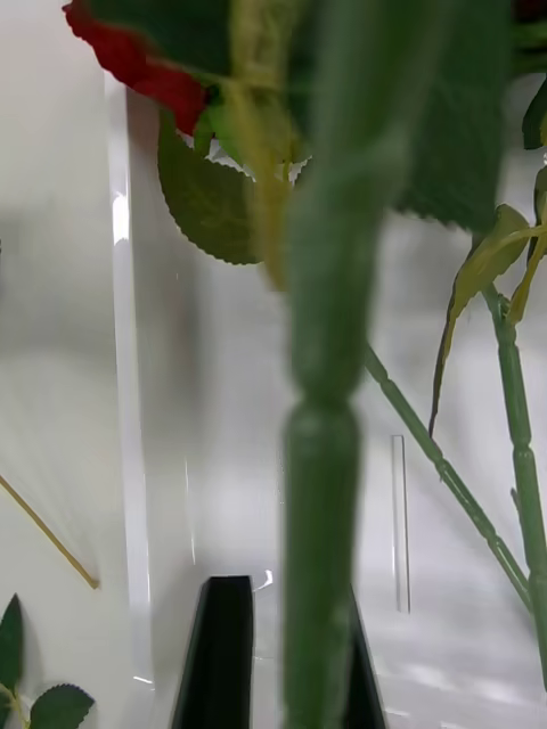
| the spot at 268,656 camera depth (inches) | 8.5 |
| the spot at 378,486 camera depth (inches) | 7.3 |
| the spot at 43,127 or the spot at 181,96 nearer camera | spot at 181,96 |
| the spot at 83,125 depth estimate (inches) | 9.9 |
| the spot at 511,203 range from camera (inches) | 6.7 |
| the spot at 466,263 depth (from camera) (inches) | 6.9 |
